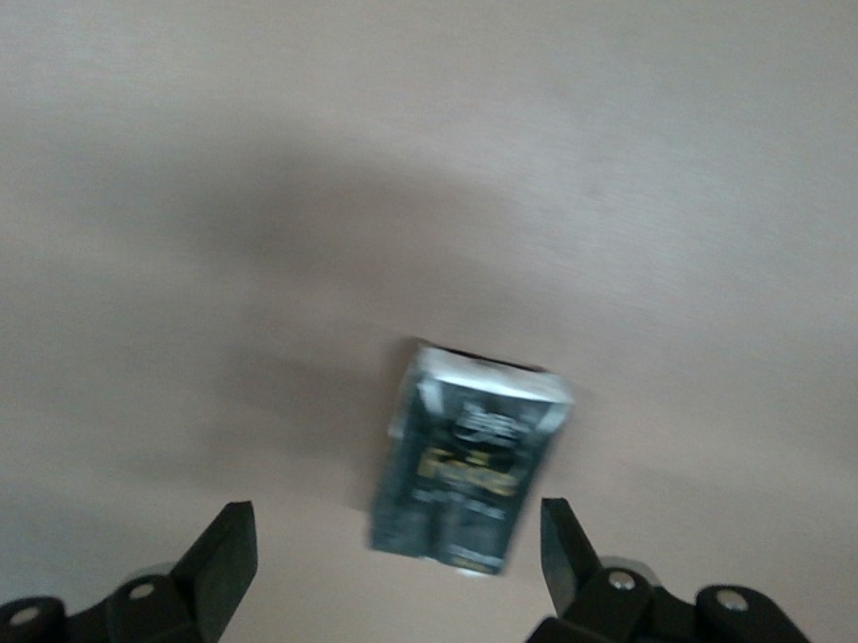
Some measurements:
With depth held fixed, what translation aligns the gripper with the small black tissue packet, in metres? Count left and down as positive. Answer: (-0.025, -0.028)
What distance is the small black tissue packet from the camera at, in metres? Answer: 0.167
